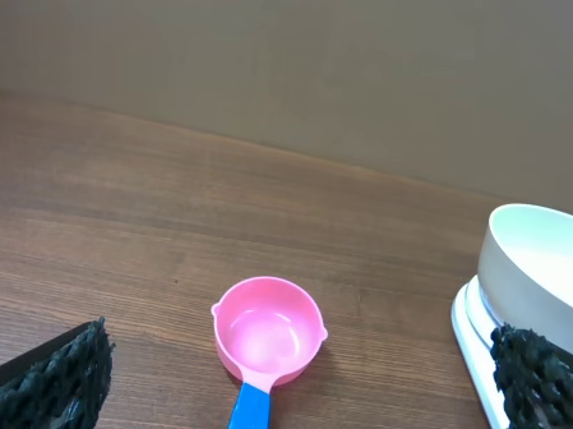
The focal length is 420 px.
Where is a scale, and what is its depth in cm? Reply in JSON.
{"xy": [477, 322], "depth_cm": 33.6}
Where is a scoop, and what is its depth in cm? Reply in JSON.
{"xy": [269, 331], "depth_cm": 30.6}
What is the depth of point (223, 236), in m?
0.404
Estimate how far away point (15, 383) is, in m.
0.066
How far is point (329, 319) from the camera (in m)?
0.342
